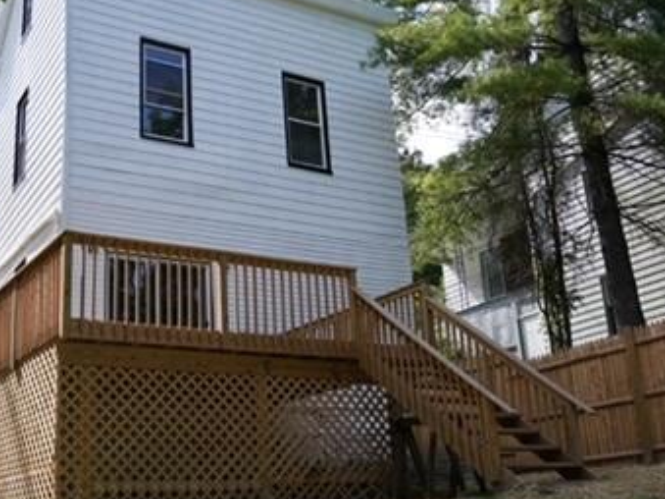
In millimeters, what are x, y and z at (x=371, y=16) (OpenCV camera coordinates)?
(618, -3753, 14659)

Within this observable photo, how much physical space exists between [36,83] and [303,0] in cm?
424

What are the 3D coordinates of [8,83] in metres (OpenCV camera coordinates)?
(-5.53, -2.83, 14.99)

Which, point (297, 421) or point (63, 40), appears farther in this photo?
point (63, 40)

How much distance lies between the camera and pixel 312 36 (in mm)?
13976

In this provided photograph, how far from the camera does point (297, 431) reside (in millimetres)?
9580

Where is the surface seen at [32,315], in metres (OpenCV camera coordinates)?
(-3.12, 0.68, 9.15)

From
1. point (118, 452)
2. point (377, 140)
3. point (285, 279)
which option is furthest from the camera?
point (377, 140)

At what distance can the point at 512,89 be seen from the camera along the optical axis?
12859 mm

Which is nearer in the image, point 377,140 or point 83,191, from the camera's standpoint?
point 83,191

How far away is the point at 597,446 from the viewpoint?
12115 mm

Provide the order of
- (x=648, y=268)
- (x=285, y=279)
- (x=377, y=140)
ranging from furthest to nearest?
(x=648, y=268) > (x=377, y=140) > (x=285, y=279)

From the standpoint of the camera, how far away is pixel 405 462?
33.2ft

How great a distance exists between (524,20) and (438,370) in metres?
6.47

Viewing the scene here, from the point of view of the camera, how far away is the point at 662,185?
18.1 meters

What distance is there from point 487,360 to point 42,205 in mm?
6141

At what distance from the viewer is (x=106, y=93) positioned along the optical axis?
1154 cm

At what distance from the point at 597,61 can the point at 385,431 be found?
7.49 m

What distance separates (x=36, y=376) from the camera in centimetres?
877

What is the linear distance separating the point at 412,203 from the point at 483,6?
11.6ft

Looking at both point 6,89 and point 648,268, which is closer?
point 6,89

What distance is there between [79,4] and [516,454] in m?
7.81

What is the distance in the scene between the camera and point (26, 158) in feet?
43.1
